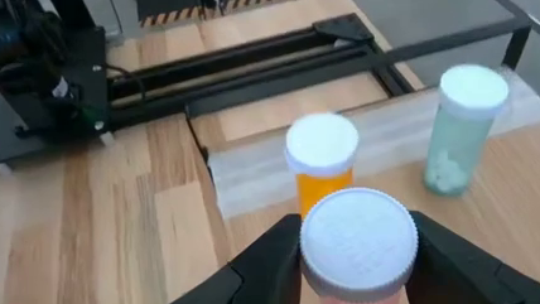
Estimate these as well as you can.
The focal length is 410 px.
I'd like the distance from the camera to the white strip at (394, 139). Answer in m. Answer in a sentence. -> In camera coordinates, the white strip at (394, 139) has a depth of 0.22 m.
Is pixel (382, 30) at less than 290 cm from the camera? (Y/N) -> Y.
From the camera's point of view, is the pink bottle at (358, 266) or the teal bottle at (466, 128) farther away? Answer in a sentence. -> Between the teal bottle at (466, 128) and the pink bottle at (358, 266), the one lying at greater depth is the teal bottle.
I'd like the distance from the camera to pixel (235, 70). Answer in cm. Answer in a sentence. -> The range from the camera to pixel (235, 70) is 51 cm.
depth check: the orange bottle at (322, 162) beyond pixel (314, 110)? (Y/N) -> N.
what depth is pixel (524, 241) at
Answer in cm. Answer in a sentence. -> The depth of pixel (524, 241) is 17 cm.
